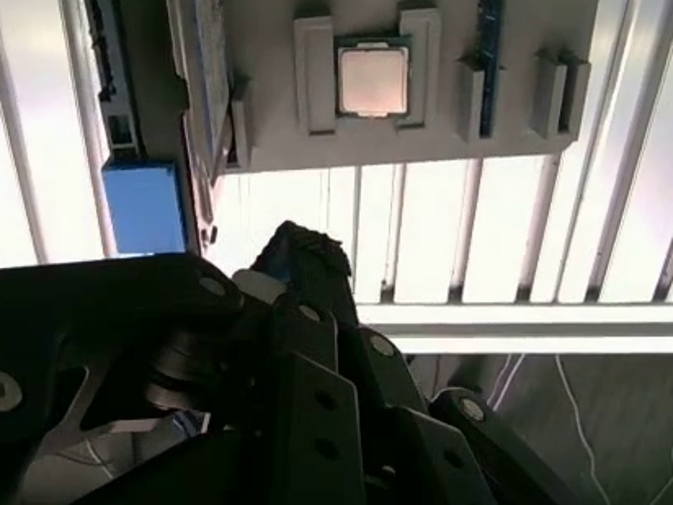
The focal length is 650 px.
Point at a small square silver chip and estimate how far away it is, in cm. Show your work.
Position in the image: (371, 77)
Endpoints: (373, 44), (373, 116)
Apparent size = 116 - 44 = 72 px
True size ≈ 3.2 cm
Distance from the camera = focal length · true size / apparent size = 650 · 3.2 / 72 = 28.9 cm
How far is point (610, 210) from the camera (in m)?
0.351
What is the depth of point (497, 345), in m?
0.396
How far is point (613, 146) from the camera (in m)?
0.332
